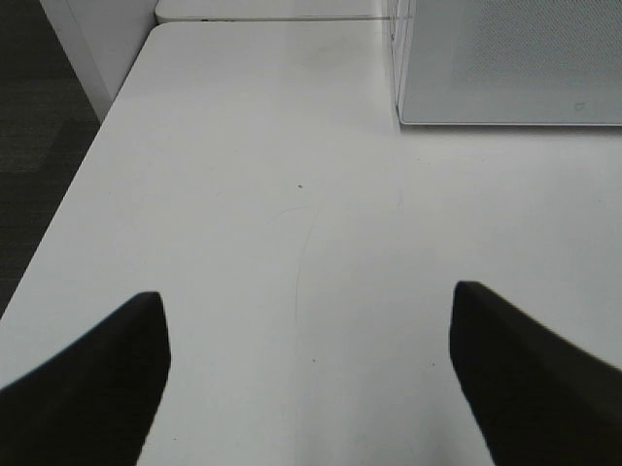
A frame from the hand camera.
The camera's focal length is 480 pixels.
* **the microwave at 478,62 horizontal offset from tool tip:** 7in right
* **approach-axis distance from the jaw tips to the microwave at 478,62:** 15in
